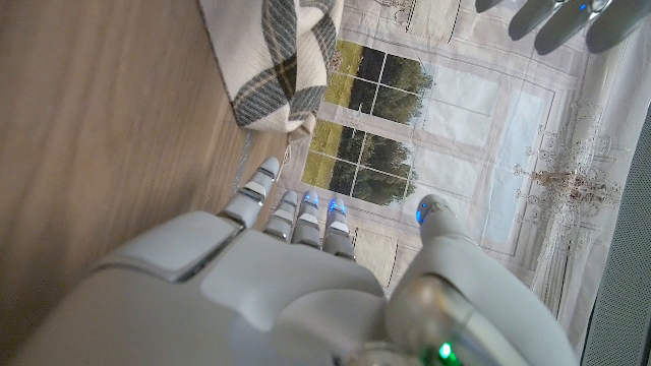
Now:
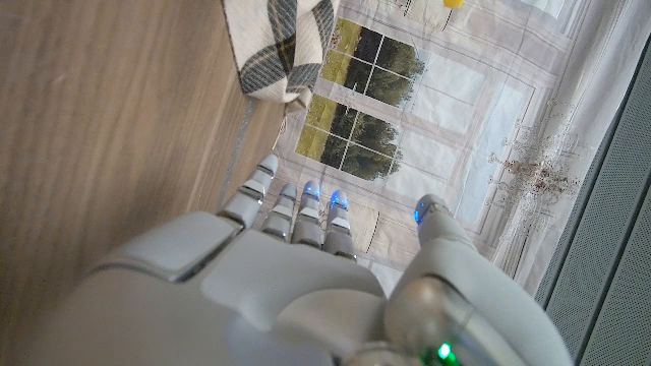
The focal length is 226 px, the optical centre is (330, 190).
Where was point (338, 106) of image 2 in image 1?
[344, 129]
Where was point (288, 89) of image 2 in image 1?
[291, 117]
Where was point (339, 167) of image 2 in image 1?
[349, 193]
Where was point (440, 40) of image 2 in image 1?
[447, 52]
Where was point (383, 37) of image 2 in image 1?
[387, 54]
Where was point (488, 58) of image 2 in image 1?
[500, 65]
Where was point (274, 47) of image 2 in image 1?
[272, 70]
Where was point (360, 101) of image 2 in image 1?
[367, 121]
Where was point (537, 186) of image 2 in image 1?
[572, 196]
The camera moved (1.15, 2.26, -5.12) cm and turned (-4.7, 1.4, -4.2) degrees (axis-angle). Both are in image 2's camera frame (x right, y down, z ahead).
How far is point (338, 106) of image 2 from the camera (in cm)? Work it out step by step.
In image 1: (344, 129)
Lens distortion: small
Without the rotation = (344, 129) rotated by (4.7, -1.4, 4.2) degrees = (344, 110)
Disparity in x = 344 − 338 = 6 px, too small to triangulate
Depth ≈ 59.8 cm
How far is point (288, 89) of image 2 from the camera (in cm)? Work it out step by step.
In image 1: (291, 117)
Lens distortion: small, but non-square pixels can throw off triangulation
Depth ≈ 32.7 cm
